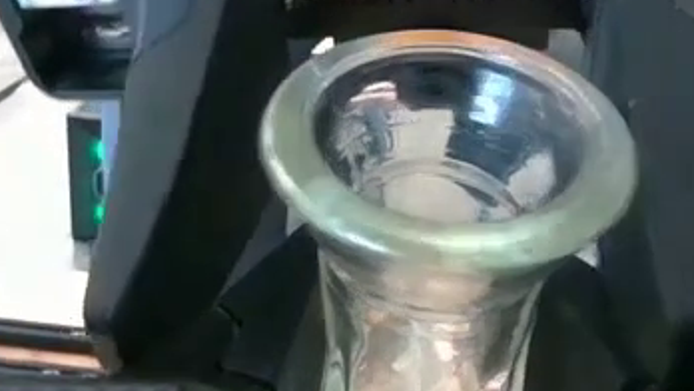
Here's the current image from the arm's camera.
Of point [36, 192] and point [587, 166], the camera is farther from point [36, 192].
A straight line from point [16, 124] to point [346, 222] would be 139.3in long.
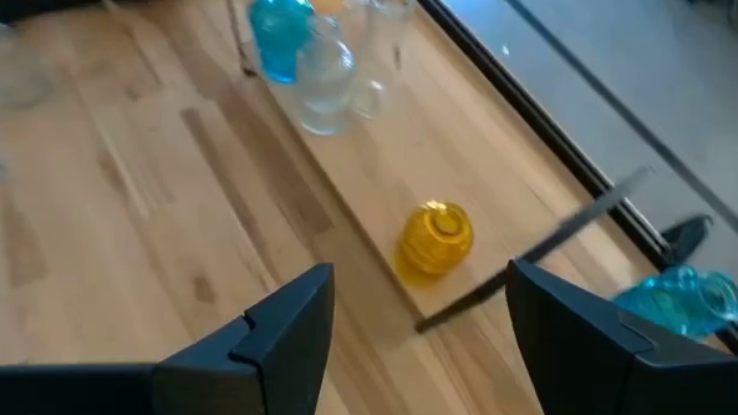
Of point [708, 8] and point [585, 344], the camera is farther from point [708, 8].
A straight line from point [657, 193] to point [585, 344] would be 76.9in long.
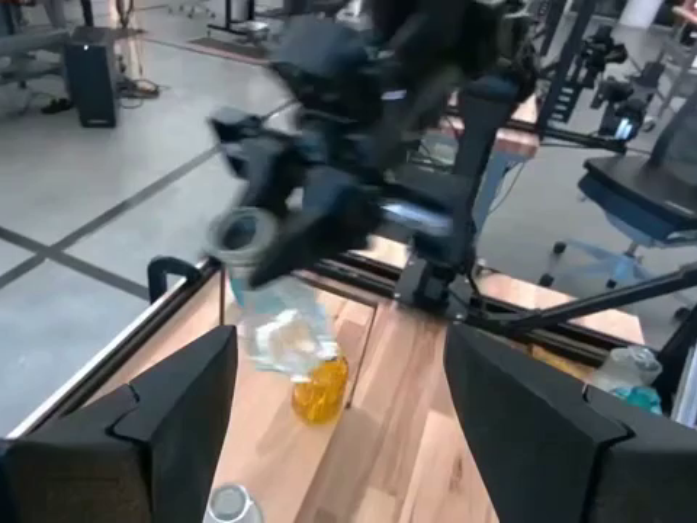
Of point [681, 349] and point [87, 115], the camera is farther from point [87, 115].
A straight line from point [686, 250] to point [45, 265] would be 131.7in long.
